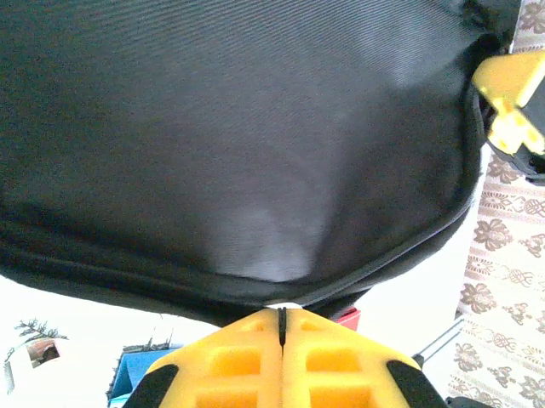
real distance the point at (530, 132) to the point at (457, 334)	67 centimetres
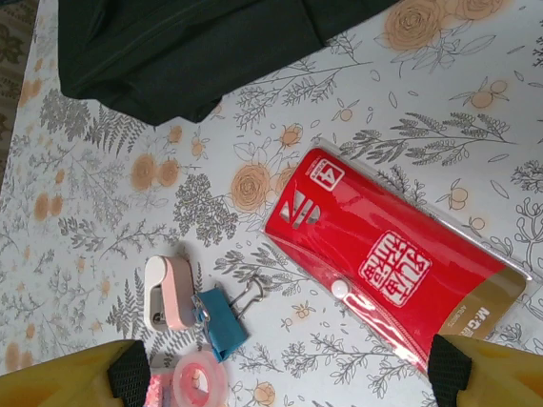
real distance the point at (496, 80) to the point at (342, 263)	15 centimetres
